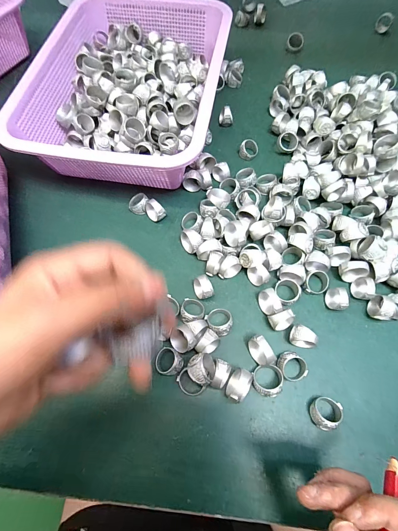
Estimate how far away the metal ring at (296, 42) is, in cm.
46.3
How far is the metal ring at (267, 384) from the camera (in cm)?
25.3
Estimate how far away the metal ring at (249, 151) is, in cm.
36.9
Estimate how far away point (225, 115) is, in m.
0.38
